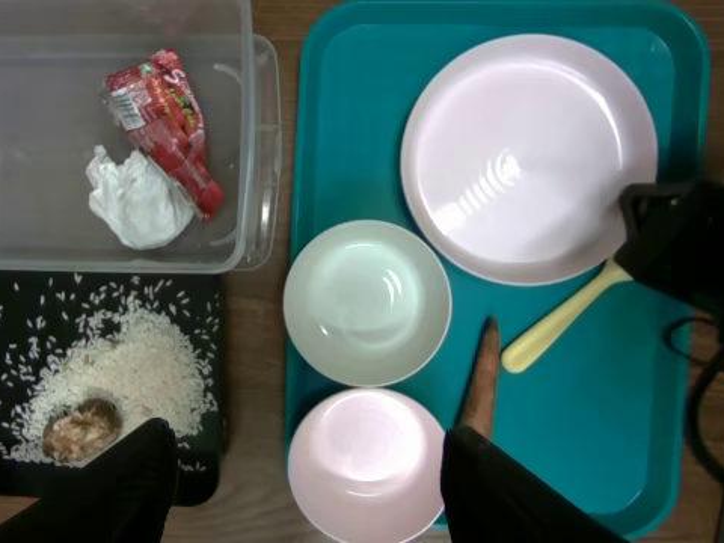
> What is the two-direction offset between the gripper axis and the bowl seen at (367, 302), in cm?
4.4 centimeters right, 11.9 centimeters down
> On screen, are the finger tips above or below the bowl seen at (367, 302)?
below
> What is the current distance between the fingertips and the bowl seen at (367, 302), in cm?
around 29.4 centimeters
